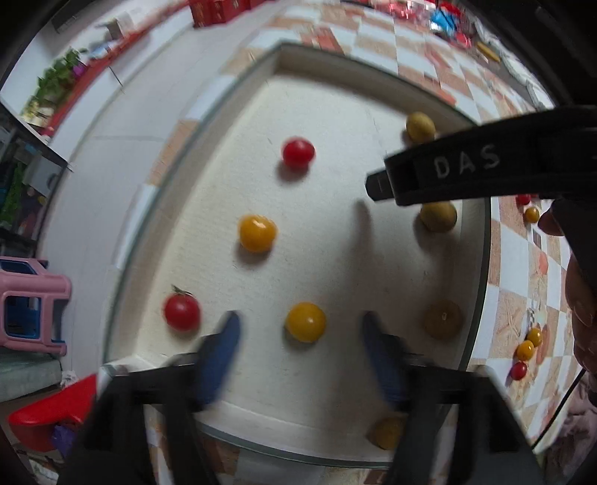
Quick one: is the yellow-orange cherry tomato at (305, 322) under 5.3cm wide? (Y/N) Y
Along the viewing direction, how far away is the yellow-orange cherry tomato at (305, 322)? 11.5cm
